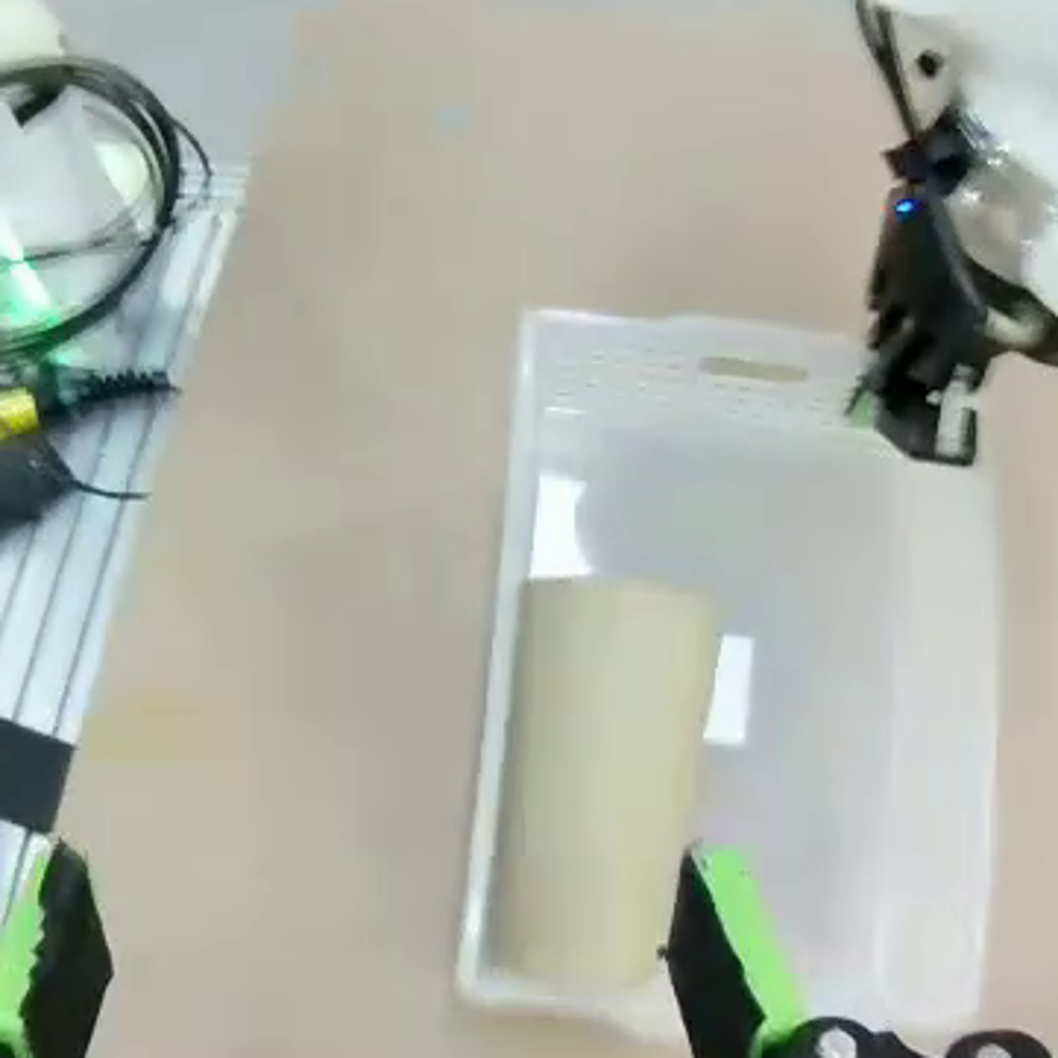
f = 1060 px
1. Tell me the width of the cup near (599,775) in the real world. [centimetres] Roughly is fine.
Best guess: 7 cm.
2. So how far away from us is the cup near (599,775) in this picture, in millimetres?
It's about 389 mm away.
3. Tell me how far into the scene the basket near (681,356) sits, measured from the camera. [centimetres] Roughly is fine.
Approximately 45 cm.
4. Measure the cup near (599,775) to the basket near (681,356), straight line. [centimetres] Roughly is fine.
I'd say 19 cm.
